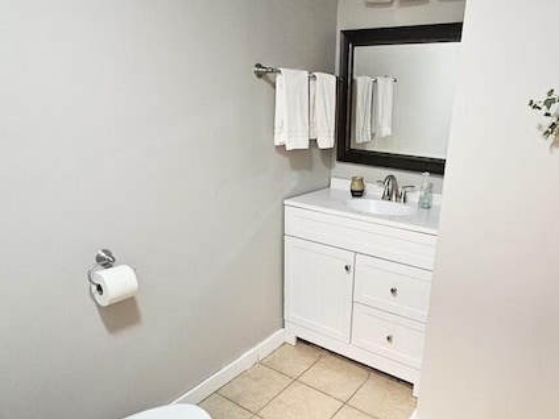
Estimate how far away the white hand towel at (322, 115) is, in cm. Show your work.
Opposite edges: (322, 72), (322, 149)
Physical size ≈ 39.6 cm
Apparent size = 149 - 72 = 77 px
Focal length ≈ 410 px
Distance = focal length · physical size / apparent size = 410 · 39.6 / 77 = 210.9 cm
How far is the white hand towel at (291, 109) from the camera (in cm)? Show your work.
Opposite edges: (291, 68), (291, 150)
Physical size ≈ 39.3 cm
Apparent size = 150 - 68 = 82 px
Distance = focal length · physical size / apparent size = 410 · 39.3 / 82 = 196.5 cm
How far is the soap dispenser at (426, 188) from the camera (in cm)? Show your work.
Opposite edges: (429, 172), (424, 209)
Physical size ≈ 19.1 cm
Apparent size = √((429 - 424)² + (209 - 172)²) = 37 px
Distance = focal length · physical size / apparent size = 410 · 19.1 / 37 = 211.6 cm
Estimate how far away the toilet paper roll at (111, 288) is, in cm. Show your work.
Opposite edges: (90, 285), (138, 285)
Physical size ≈ 16.0 cm
Apparent size = 138 - 90 = 48 px
Distance = focal length · physical size / apparent size = 410 · 16.0 / 48 = 136.7 cm
